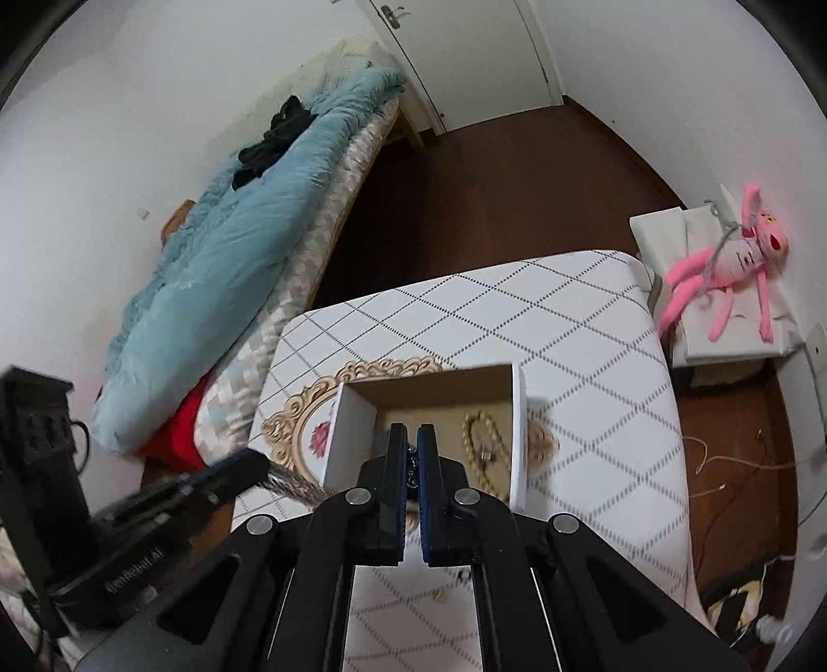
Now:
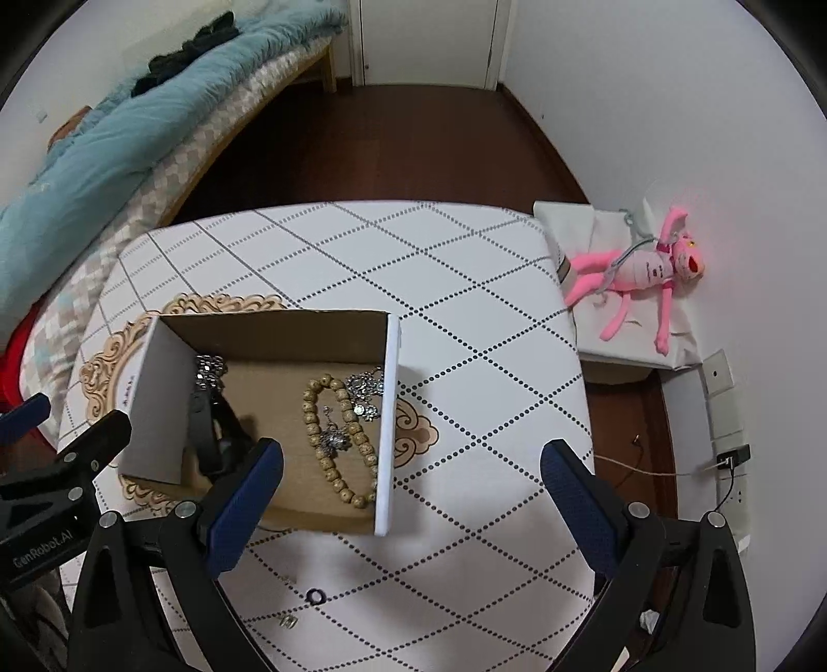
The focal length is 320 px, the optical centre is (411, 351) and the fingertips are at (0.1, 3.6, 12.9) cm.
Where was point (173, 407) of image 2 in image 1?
[362, 448]
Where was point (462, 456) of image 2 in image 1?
[577, 460]
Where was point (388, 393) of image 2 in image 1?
[516, 419]
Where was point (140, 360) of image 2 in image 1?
[333, 416]
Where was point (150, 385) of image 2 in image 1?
[343, 435]
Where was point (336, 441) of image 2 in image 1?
[486, 456]
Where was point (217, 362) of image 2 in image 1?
[393, 411]
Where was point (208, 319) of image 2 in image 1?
[384, 382]
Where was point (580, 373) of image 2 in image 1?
[668, 382]
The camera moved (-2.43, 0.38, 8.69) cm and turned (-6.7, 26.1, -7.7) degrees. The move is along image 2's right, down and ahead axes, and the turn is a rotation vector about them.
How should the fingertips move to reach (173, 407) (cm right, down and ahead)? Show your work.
Same point in image 1: (362, 448)
Lens distortion: too large to triangulate
Depth by eye ≈ 19.6 cm
Right of the camera ≈ -18.5 cm
Down from the camera ≈ 4.3 cm
Offset = (right, down, depth) − fingertips = (-18.5, 4.3, 19.6) − (0.1, 3.6, 12.9) = (-18.6, 0.7, 6.7) cm
Would the fingertips close on that exact spot? no
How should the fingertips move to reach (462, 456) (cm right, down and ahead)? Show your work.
Same point in image 1: (577, 460)
Lens distortion: too large to triangulate
Depth by eye ≈ 21.5 cm
Right of the camera ≈ 3.6 cm
Down from the camera ≈ 7.4 cm
Offset = (right, down, depth) − fingertips = (3.6, 7.4, 21.5) − (0.1, 3.6, 12.9) = (3.5, 3.8, 8.6) cm
Would the fingertips close on that exact spot? no
